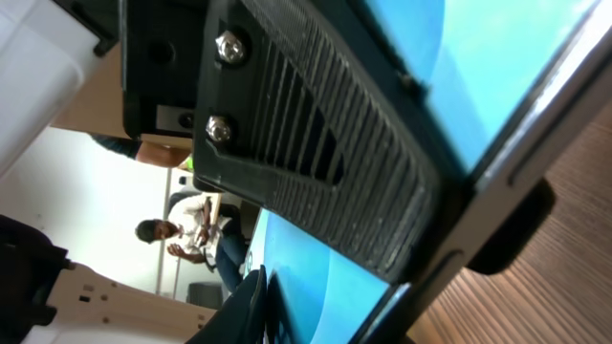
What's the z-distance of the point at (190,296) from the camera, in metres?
2.951

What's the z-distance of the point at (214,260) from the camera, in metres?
2.705

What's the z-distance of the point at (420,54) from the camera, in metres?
0.045

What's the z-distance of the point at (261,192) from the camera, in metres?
0.068

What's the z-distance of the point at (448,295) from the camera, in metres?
0.290

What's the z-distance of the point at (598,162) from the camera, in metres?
0.197

